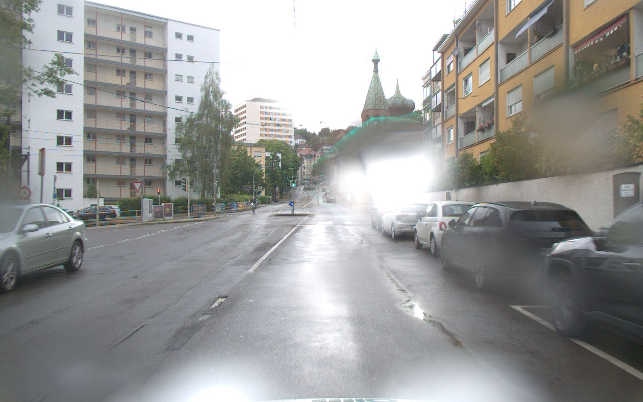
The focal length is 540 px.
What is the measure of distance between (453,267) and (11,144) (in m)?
9.89

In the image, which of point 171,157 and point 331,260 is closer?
point 331,260

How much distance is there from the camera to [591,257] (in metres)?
5.87

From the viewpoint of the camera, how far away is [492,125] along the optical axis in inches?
1320

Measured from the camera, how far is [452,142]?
145 feet

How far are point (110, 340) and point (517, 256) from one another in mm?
6020

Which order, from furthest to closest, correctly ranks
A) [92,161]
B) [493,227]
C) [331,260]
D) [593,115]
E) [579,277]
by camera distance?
[92,161] → [593,115] → [331,260] → [493,227] → [579,277]

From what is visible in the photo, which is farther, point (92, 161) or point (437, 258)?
point (92, 161)

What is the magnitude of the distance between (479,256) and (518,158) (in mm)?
12022

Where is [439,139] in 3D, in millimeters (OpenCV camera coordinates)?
(10242, -5064, 49193)

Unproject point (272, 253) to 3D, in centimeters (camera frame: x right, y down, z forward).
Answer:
(-165, 162, 1652)

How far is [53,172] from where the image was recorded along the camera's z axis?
58806 mm

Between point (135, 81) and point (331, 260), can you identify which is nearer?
point (331, 260)

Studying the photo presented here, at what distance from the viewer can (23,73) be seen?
12145 millimetres

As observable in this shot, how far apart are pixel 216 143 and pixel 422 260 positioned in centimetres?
5791

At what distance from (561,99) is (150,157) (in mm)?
58276

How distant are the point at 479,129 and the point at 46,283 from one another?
30810 mm

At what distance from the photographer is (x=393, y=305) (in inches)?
344

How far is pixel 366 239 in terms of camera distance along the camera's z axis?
72.9 ft

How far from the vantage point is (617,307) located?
17.3 feet

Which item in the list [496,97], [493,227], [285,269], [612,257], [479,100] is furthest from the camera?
[479,100]

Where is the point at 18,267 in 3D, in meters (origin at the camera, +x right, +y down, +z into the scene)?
(-5.30, 1.13, 9.28)

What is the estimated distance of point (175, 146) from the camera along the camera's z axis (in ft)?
242
